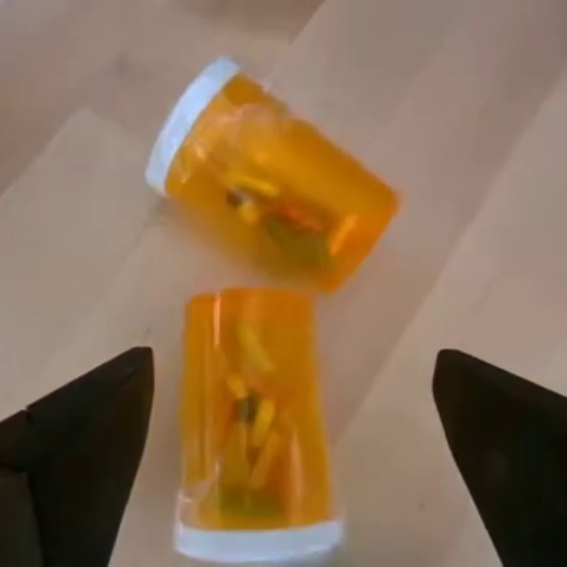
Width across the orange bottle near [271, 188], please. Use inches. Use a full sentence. The orange bottle near [271, 188] is roughly 2.7 inches across.
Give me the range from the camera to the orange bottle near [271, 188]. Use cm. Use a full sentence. From the lens, the orange bottle near [271, 188] is about 15.1 centimetres away.
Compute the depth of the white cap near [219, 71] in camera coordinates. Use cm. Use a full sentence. The white cap near [219, 71] lies at roughly 14.5 centimetres from the camera.
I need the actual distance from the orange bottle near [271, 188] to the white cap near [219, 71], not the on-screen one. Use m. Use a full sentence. The white cap near [219, 71] lies at a distance from the orange bottle near [271, 188] of about 0.036 metres.
